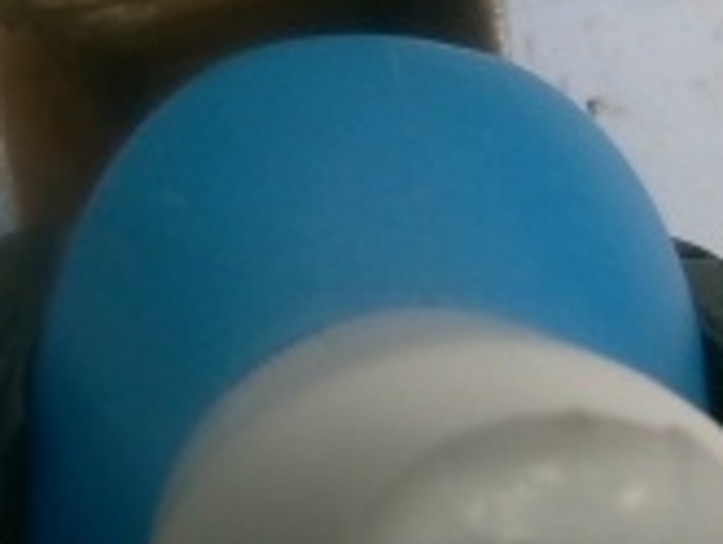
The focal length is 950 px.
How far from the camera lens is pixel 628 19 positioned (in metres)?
0.358

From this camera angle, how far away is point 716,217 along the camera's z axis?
1.212 feet

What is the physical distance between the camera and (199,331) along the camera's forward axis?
7.4 cm

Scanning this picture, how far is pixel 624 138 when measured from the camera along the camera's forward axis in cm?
36.3

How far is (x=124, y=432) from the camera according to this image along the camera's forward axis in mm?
74

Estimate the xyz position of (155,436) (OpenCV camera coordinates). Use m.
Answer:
(-0.016, 0.013, 0.072)

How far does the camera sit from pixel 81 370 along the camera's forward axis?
0.078 m

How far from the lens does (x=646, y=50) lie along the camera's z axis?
1.182 ft

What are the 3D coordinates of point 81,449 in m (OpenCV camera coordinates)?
(-0.023, 0.014, 0.076)

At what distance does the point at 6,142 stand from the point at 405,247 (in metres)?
0.133

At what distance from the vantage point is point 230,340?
73 millimetres

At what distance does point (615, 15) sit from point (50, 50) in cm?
21.8

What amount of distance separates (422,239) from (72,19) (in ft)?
0.594
